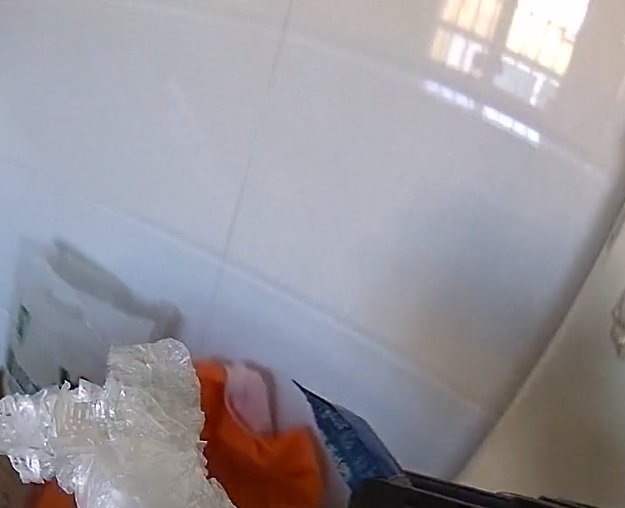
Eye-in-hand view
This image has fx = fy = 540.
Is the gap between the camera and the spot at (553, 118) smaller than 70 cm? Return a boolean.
true
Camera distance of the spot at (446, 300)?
approximately 58.2 cm
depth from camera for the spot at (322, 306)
approximately 64.5 cm
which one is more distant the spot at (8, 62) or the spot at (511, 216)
the spot at (8, 62)
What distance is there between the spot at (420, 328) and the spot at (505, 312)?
approximately 10.1 cm
